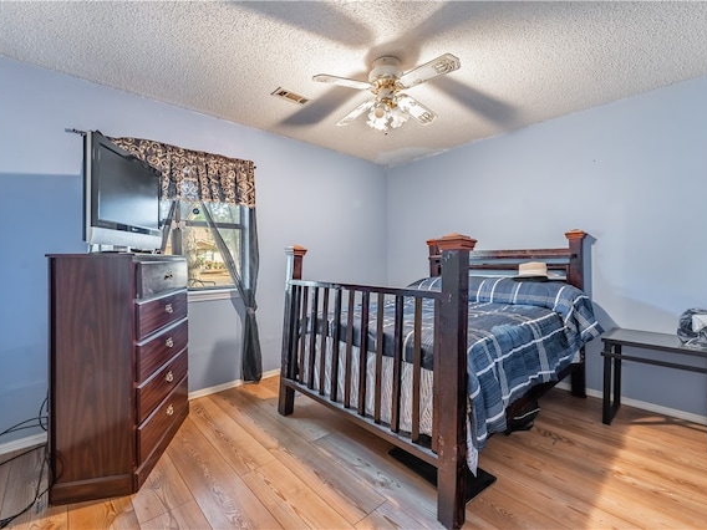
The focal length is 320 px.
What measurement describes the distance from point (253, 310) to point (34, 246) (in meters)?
1.48

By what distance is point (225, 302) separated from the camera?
9.03 ft

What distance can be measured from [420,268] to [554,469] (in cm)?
241

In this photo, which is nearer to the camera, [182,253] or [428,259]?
[182,253]

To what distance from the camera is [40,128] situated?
1.93 m

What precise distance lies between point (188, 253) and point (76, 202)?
0.81 meters

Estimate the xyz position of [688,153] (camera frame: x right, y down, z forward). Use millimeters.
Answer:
(2300, -766, 2287)

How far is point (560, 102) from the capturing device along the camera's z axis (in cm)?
256

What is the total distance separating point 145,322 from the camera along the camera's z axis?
5.21 feet

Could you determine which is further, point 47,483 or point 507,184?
point 507,184

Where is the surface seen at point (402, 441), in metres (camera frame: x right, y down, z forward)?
(0.23, 0.84, 1.54)

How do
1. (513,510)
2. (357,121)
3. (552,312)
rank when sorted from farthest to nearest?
(357,121), (552,312), (513,510)

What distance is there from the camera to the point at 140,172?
1.95 meters

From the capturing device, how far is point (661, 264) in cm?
239

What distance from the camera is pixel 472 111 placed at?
2.68 metres

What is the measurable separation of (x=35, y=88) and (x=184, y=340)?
71.4 inches

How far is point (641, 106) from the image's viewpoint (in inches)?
96.7

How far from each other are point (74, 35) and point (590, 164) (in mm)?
3597

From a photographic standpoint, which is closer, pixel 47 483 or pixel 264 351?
pixel 47 483

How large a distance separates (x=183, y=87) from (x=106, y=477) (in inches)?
92.5

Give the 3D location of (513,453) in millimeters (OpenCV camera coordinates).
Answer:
(911, 1078, 1871)

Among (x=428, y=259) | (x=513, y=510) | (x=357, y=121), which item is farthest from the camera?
(x=428, y=259)

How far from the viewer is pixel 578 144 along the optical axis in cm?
275
